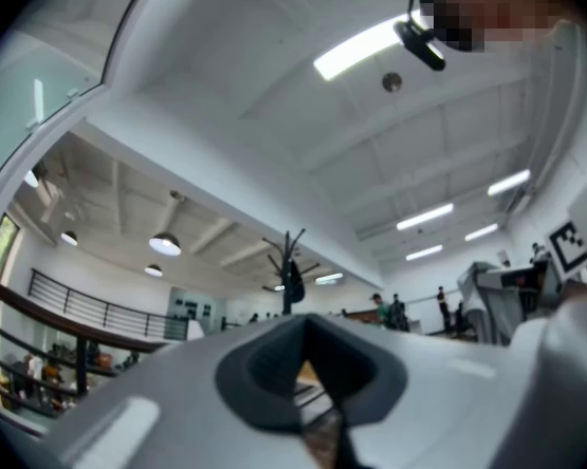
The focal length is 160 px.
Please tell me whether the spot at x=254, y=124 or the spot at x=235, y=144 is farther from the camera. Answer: the spot at x=254, y=124
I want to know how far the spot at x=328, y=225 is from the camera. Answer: about 10 feet
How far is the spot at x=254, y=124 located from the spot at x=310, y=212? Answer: about 5 feet
